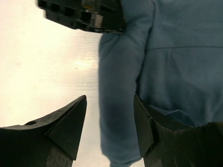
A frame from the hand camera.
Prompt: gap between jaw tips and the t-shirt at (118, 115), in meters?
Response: 0.046 m

